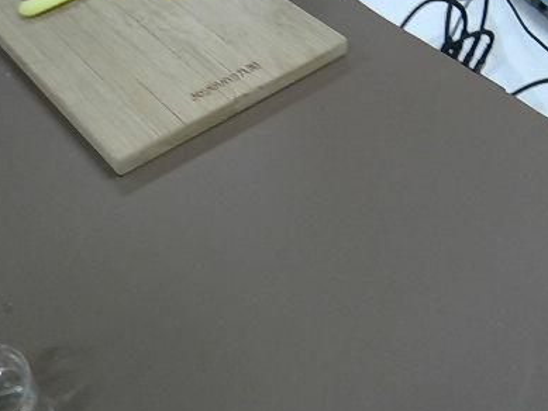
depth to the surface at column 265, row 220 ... 473 millimetres
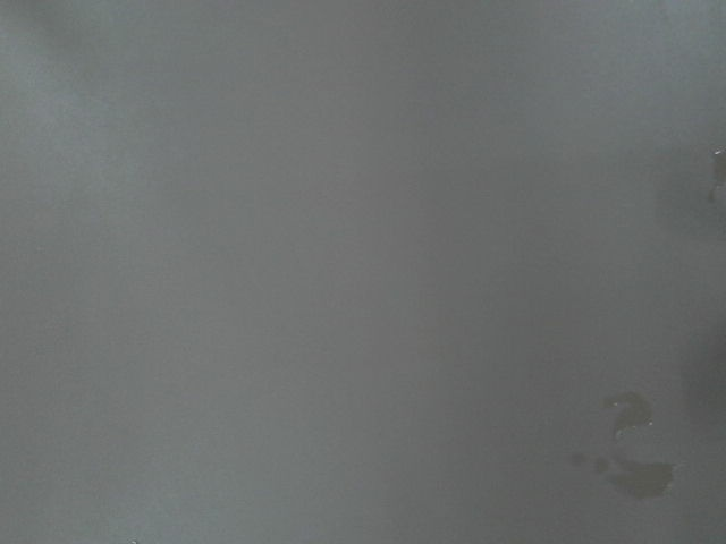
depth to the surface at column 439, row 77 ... 461 millimetres
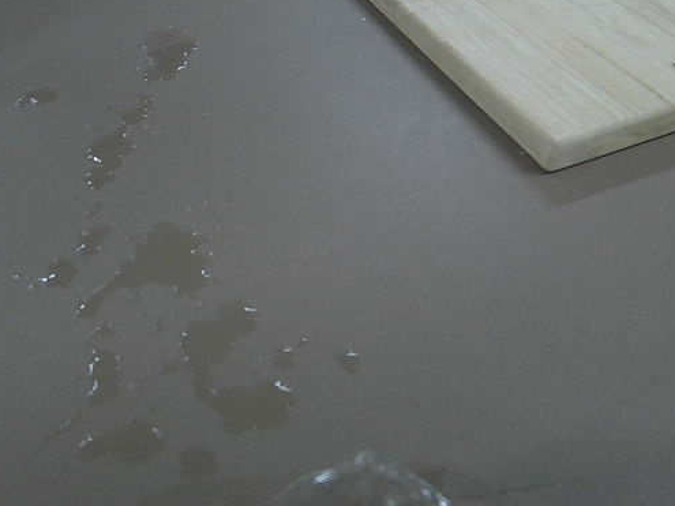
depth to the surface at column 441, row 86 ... 337 millimetres
